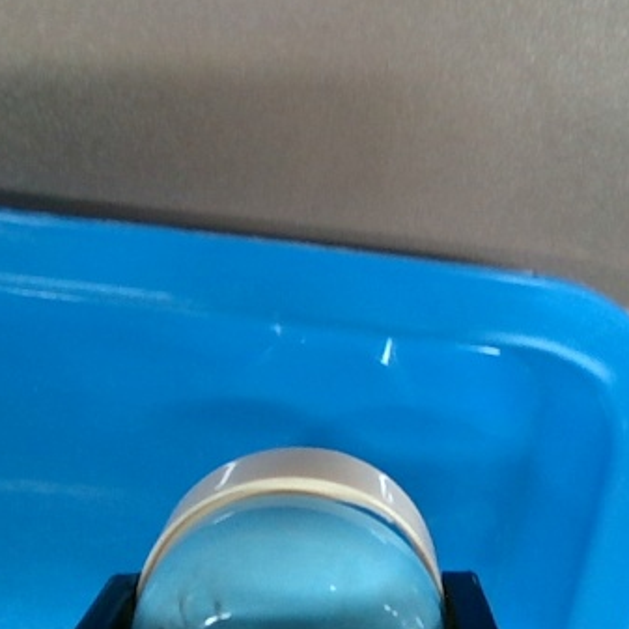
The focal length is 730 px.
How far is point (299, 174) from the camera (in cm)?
16.5
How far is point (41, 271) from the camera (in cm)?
14.2
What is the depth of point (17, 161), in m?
0.168
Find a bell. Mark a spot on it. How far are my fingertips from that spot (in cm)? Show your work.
Where the fingertips would meet: at (292, 601), depth: about 16.4 cm
Bell: at (288, 607), depth: about 11.5 cm
Forward = object depth - fingertip depth = 11.5 - 16.4 = -4.9 cm
Right of the fingertips: about 0.3 cm
Down from the fingertips: about -1.7 cm
Straight-line distance = sqrt(forward^2 + right^2 + down^2) = sqrt((-4.9)^2 + 0.3^2 + (-1.7)^2) = 5.2 cm
